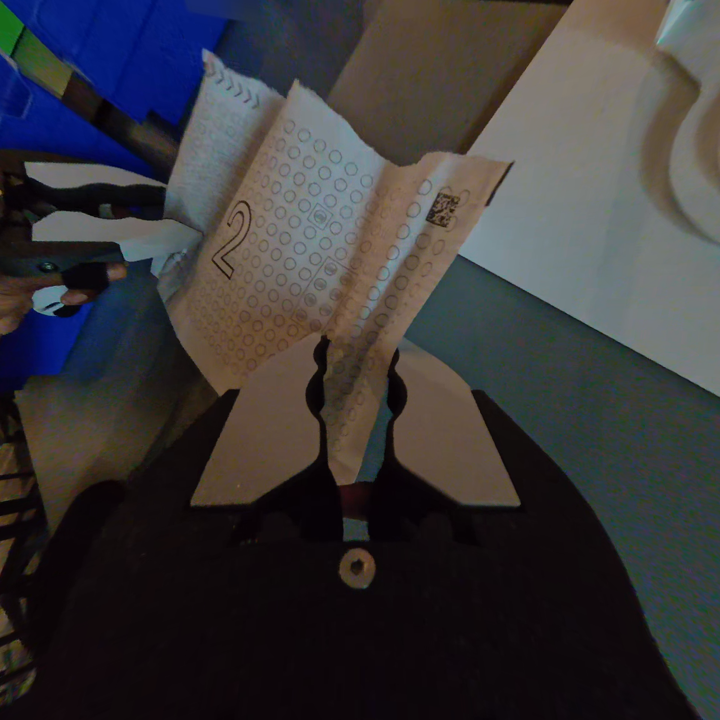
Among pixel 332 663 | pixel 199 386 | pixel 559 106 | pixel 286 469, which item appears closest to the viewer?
pixel 332 663

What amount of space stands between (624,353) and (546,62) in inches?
5.38

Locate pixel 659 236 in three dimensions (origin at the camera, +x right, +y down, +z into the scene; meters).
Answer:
(0.112, -0.046, 0.112)

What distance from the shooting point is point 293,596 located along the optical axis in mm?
46

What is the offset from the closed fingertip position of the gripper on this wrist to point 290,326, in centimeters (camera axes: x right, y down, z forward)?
(-3.2, -0.6, 0.3)

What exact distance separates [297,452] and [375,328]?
6.1cm

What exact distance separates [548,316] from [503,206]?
2.19 inches

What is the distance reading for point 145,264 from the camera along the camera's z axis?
0.30 meters

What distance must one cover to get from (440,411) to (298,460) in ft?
0.13

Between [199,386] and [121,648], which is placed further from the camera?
[199,386]

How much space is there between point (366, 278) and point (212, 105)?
15.4cm

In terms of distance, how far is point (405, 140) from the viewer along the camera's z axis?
17.4 cm

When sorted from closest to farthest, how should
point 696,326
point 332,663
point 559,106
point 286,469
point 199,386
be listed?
point 332,663, point 286,469, point 696,326, point 559,106, point 199,386

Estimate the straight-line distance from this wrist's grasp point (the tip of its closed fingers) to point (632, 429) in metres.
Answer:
0.11

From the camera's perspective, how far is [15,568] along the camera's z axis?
65.31 inches

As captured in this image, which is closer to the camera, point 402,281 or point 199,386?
point 402,281

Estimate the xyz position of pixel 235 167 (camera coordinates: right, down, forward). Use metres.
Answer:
(-0.075, -0.116, 0.182)

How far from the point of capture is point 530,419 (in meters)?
0.13

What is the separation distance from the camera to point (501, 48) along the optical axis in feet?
0.50

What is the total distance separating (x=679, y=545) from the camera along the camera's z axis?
10.2cm

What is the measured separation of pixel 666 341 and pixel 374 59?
226 mm

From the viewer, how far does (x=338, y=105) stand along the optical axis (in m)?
0.20

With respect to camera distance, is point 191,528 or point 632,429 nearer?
point 191,528

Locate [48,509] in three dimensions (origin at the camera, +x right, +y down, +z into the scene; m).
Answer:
(-0.340, 0.163, 0.330)

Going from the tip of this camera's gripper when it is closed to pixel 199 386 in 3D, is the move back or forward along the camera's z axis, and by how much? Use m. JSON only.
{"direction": "forward", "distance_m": 0.090}

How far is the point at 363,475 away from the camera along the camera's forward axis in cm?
15.9

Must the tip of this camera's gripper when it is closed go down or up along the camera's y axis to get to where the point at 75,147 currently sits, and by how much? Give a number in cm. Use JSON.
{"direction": "up", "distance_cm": 16.7}
